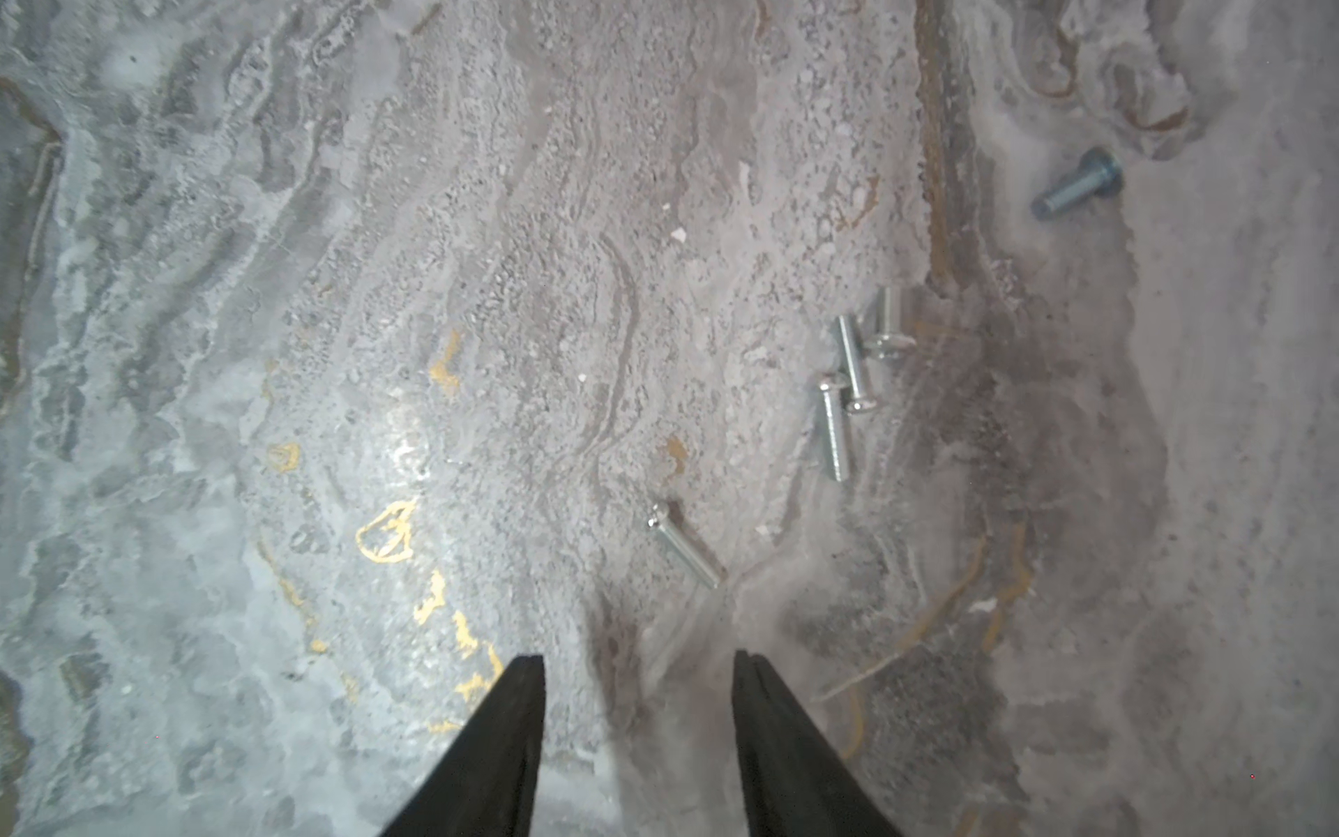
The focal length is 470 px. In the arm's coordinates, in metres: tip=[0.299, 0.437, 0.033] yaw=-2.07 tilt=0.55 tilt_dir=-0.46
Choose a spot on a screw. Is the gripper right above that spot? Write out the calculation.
Screw: pixel (1099, 178)
Going straight down, the gripper lands at: (647, 641)
Error right in the image ~ 0.108 m
Error up in the image ~ 0.105 m
Image right, in the arm's axes = (cos(yaw), sin(yaw)) = (cos(-2.07), sin(-2.07)) = (-0.479, -0.878)
Image up, in the arm's axes = (-sin(yaw), cos(yaw)) = (0.878, -0.479)
Move = error right * image right + error up * image up = 0.108 * (-0.479, -0.878) + 0.105 * (0.878, -0.479) = (0.040, -0.145) m
New position = tip + move = (0.299, 0.437) + (0.040, -0.145) = (0.339, 0.292) m
Distance to move = sqrt(0.040**2 + (-0.145)**2) = 0.150 m
Lined up (within 0.02 m)? 0.150 >= 0.02, so no
